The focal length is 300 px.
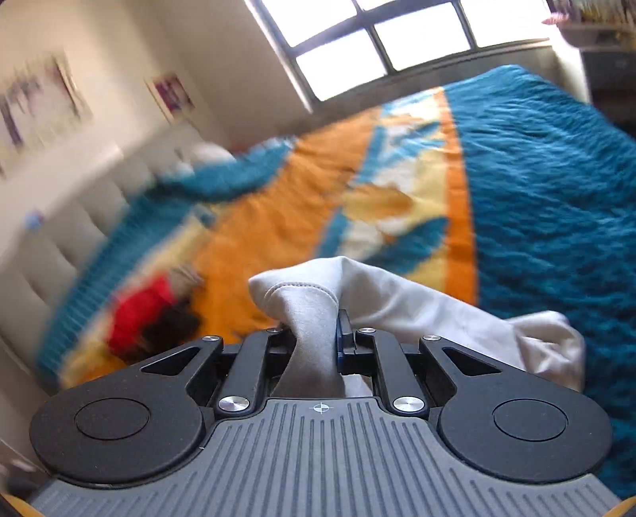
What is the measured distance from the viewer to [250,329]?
0.501m

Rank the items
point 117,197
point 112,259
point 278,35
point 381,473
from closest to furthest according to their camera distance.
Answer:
point 381,473
point 112,259
point 117,197
point 278,35

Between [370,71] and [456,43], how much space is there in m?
0.677

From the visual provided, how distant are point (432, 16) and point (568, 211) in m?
1.914

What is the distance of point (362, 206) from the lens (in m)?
0.645

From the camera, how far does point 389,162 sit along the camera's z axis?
0.792m

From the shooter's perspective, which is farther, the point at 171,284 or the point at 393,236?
the point at 171,284

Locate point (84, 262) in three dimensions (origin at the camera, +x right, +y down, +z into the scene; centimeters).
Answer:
(-116.9, 5.8, 109.1)

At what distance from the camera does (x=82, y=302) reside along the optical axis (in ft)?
2.889

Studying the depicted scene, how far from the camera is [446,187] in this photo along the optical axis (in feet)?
1.808

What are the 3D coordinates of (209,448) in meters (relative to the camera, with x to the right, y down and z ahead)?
(-0.021, 0.037, 0.043)

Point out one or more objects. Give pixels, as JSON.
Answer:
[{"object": "tufted headboard", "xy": [68, 246]}]

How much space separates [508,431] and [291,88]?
7.613ft

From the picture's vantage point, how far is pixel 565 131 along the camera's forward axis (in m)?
0.486

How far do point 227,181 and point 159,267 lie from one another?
1.898ft

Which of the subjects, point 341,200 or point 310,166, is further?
point 310,166

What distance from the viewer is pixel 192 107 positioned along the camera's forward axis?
6.890ft

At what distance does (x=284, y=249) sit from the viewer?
68.2cm
